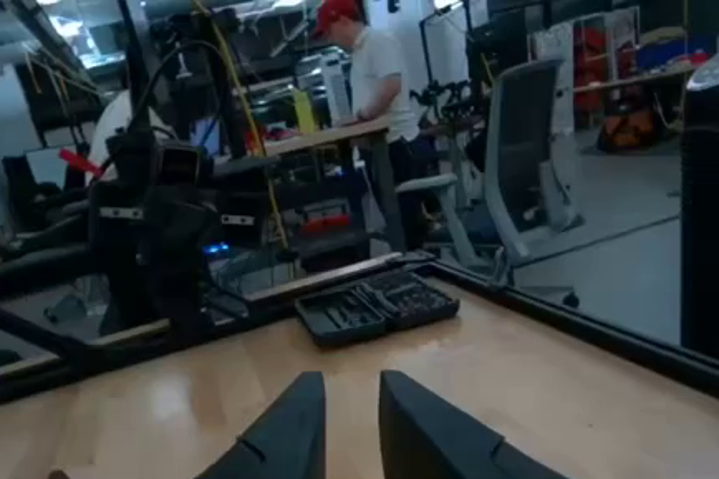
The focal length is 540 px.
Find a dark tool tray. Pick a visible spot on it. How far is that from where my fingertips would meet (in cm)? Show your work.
Where the fingertips would meet: at (353, 393), depth ≈ 10.9 cm
Dark tool tray: at (388, 304), depth ≈ 67.0 cm
Forward = object depth - fingertip depth = 67.0 - 10.9 = 56.1 cm
Right of the fingertips ≈ 9.8 cm
Down from the fingertips ≈ -1.5 cm
Total distance = √(forward² + right² + down²) = √(56.1² + 9.8² + (-1.5)²) = 57.0 cm
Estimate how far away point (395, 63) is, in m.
2.866
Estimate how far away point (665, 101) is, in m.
5.283
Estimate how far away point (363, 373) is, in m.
0.553
